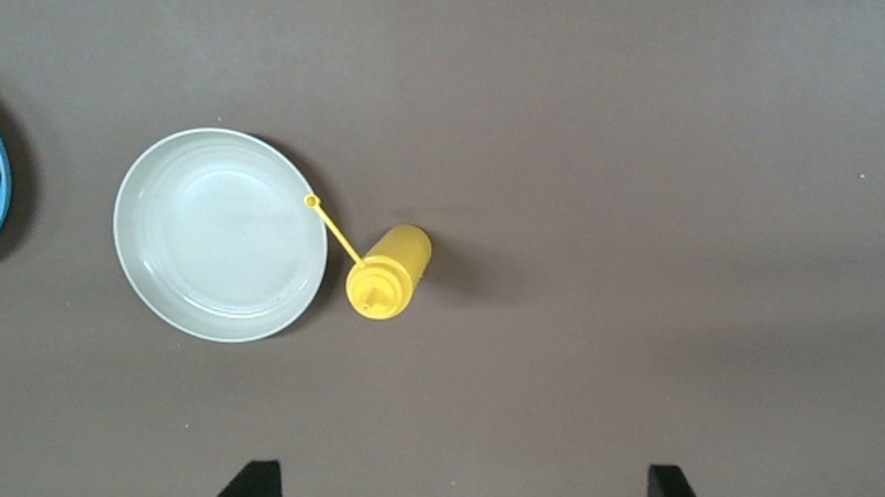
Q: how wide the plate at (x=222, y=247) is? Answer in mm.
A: 196 millimetres wide.
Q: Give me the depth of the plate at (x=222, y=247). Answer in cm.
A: Close to 59 centimetres.
